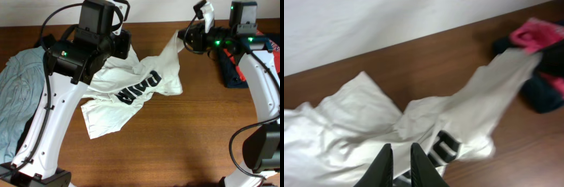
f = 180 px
**Question:** How far apart sideways are the gripper tips and the white cloth located at 338,134, and in what direction?
**Answer:** Close to 6.4 inches to the left.

**Question:** Tell me the distance from the viewpoint to the white cloth located at 338,134.
**Answer:** 17.3 inches, roughly.

